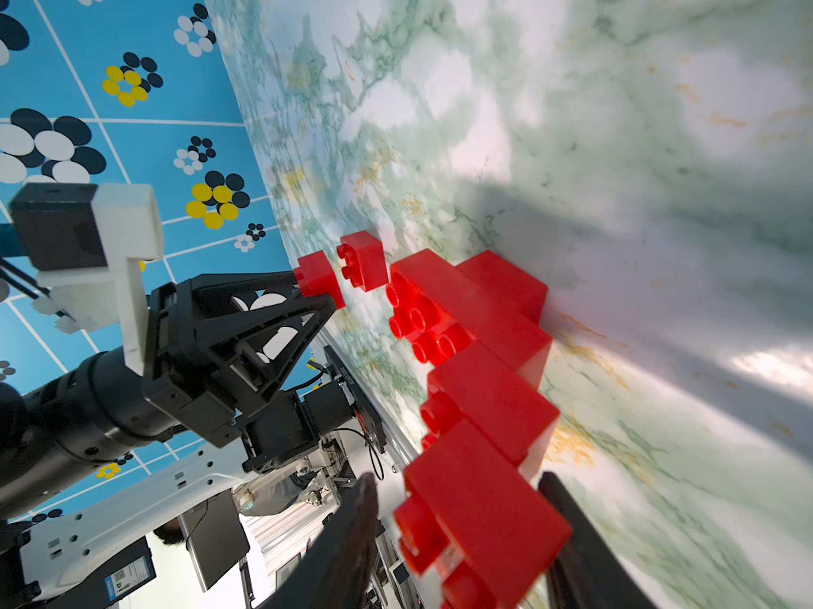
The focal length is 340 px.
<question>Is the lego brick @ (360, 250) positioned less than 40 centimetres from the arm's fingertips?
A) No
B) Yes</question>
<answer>B) Yes</answer>
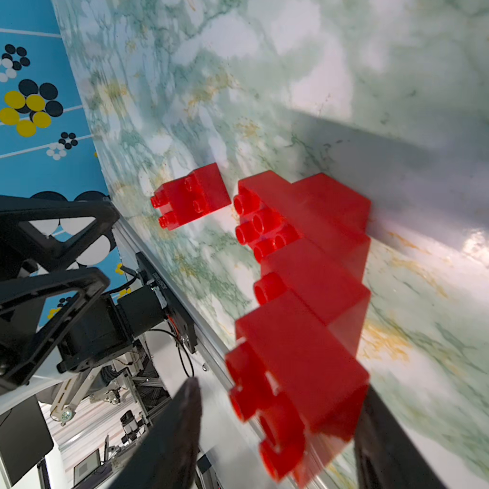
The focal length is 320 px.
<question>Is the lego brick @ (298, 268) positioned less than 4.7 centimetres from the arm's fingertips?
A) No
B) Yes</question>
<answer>B) Yes</answer>
